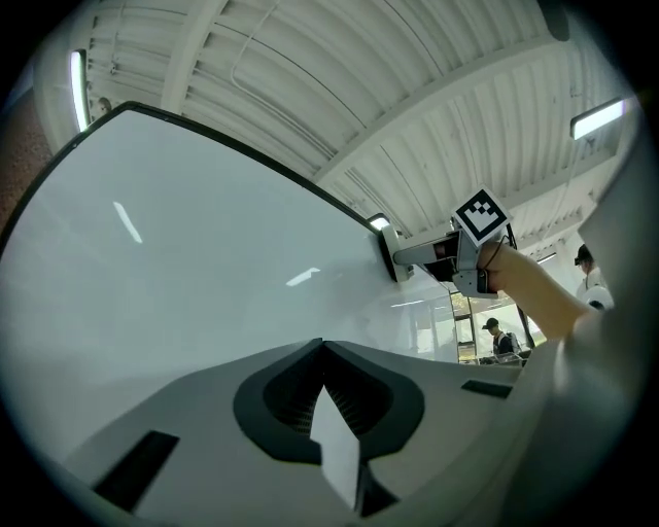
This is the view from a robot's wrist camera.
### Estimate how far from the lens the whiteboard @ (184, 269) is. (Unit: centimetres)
about 10.5 cm

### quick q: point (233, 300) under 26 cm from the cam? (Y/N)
Y

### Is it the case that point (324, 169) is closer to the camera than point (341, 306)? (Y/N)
N

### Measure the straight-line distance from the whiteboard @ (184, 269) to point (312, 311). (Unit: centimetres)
about 13.4 cm

